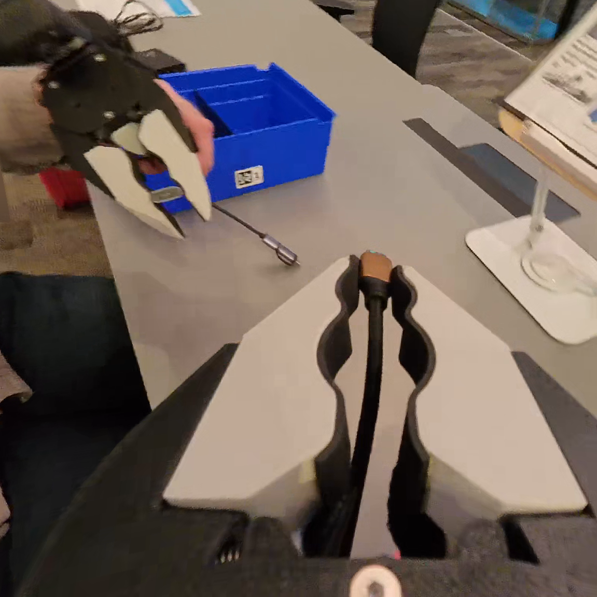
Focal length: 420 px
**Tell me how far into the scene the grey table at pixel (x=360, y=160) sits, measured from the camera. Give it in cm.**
74.0 centimetres

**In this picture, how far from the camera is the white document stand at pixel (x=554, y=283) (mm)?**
517 millimetres

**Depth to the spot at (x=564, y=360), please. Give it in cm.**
44.7 centimetres

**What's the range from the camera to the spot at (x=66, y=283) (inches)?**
23.3 inches

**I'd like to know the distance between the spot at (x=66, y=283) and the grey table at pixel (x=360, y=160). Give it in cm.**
48.3 centimetres

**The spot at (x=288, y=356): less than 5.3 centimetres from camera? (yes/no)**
no

